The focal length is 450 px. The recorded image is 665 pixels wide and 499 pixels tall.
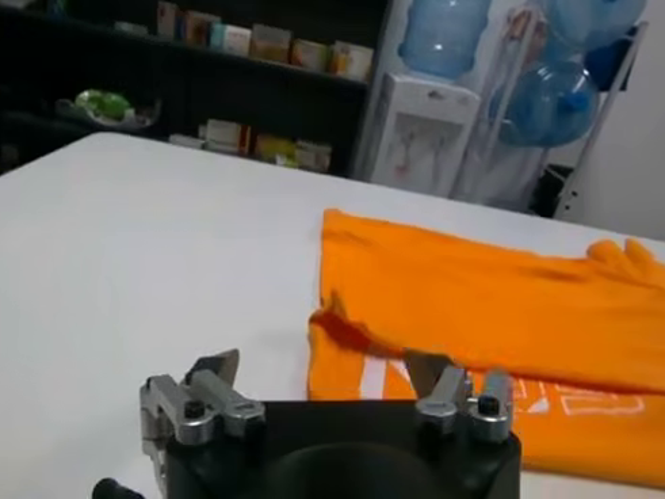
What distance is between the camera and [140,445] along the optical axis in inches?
7.90

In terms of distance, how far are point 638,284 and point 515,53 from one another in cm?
129.1

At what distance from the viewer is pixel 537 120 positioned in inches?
59.97

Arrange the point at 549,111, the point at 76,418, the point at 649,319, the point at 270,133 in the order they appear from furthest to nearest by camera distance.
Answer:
the point at 270,133 > the point at 549,111 > the point at 649,319 > the point at 76,418

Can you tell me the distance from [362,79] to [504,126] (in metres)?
0.553

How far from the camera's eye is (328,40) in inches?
70.59

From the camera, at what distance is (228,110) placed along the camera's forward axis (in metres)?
1.871

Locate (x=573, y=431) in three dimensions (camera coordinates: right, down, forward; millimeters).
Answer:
(143, 109, 271)

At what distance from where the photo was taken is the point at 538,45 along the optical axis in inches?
61.30

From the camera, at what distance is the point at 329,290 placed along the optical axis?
0.352m

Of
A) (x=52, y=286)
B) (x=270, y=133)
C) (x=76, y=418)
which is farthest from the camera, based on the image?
(x=270, y=133)

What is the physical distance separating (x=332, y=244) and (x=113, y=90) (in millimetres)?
1816

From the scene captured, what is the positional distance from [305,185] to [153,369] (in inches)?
14.73

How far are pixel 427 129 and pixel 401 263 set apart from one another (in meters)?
1.244

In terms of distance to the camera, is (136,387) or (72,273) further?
(72,273)

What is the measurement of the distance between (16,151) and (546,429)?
228.6 cm

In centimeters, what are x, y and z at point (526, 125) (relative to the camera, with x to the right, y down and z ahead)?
(66.1, -42.4, 156.5)

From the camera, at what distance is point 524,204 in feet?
6.681

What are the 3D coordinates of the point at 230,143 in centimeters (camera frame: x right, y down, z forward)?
(-42.2, -43.8, 181.9)

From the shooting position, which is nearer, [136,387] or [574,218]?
[136,387]

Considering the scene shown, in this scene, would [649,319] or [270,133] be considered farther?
[270,133]

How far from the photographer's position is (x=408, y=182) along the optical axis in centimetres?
166.0

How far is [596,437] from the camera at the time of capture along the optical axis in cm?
27.1
